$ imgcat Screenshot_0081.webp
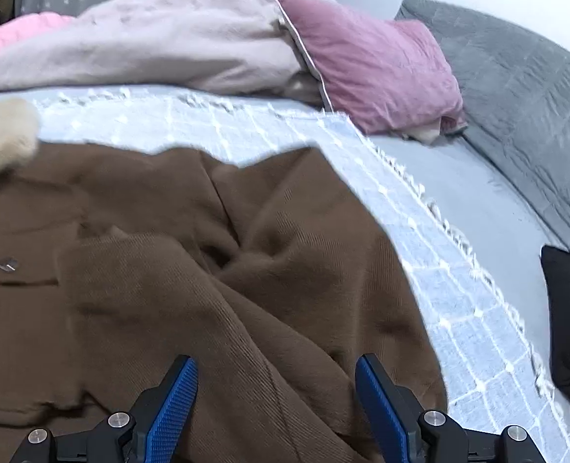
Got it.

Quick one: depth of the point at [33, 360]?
Roughly 11.0 centimetres.
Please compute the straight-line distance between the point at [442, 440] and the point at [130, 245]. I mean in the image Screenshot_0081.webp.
Roughly 14.4 centimetres.
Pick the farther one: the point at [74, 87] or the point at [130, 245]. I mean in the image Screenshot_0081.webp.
The point at [74, 87].
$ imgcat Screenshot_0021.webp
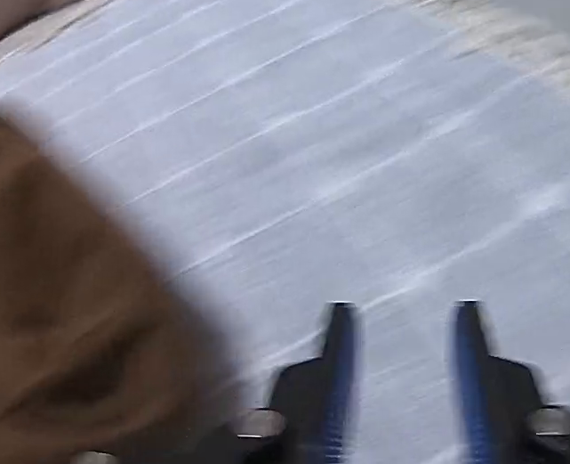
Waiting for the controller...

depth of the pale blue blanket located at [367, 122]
Roughly 30.4 centimetres.
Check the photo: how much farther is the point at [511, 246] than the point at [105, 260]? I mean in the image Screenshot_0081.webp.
Roughly 36.0 centimetres.
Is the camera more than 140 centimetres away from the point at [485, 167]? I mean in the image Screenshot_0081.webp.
No.
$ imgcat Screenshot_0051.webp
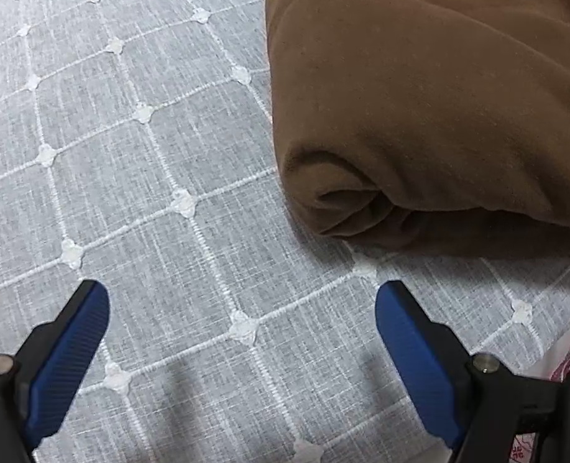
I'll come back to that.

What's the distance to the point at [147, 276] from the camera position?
Roughly 17.5 centimetres.
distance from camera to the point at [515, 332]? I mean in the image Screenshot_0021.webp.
Roughly 20.0 centimetres.
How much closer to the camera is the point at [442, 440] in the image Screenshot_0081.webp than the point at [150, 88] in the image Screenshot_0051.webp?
15.4 centimetres.
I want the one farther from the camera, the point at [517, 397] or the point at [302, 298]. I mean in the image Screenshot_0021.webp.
The point at [302, 298].
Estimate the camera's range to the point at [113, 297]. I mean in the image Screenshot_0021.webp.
Roughly 20.3 centimetres.
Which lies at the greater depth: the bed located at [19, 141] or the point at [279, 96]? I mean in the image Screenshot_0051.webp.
The bed located at [19, 141].
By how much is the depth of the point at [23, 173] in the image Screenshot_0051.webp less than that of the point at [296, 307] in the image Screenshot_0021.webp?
5.6 centimetres.
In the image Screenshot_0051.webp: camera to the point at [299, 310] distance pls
Roughly 17.7 centimetres.
